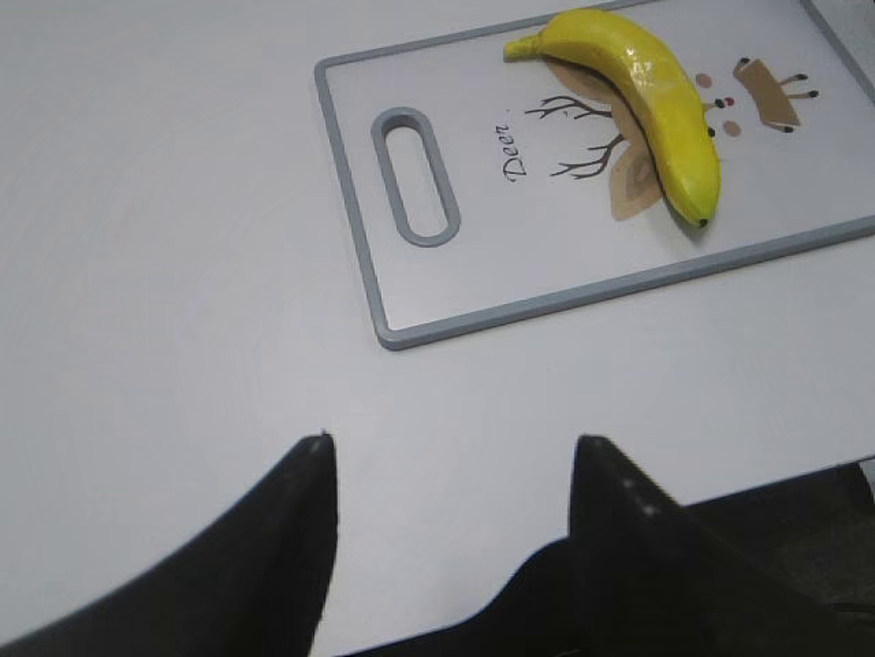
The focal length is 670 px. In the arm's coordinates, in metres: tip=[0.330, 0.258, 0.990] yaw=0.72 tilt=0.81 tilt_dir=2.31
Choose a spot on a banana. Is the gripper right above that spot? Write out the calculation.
Banana: pixel (599, 40)
Going straight down, the gripper lands at: (449, 581)
Offset right in the picture: about 0.094 m
Offset up in the picture: about 0.324 m
Picture right, in the arm's axes = (cos(yaw), sin(yaw)) = (cos(0.72), sin(0.72)) = (0.752, 0.659)
Picture up, in the arm's axes = (-sin(yaw), cos(yaw)) = (-0.659, 0.752)
Move = offset right * picture right + offset up * picture up = 0.094 * (0.752, 0.659) + 0.324 * (-0.659, 0.752) = (-0.143, 0.306) m
Target = tip + move = (0.330, 0.258) + (-0.143, 0.306) = (0.187, 0.564) m
Distance to move = sqrt((-0.143)^2 + 0.306^2) = 0.338 m
Lined up (within 0.02 m)? 0.338 >= 0.02, so no
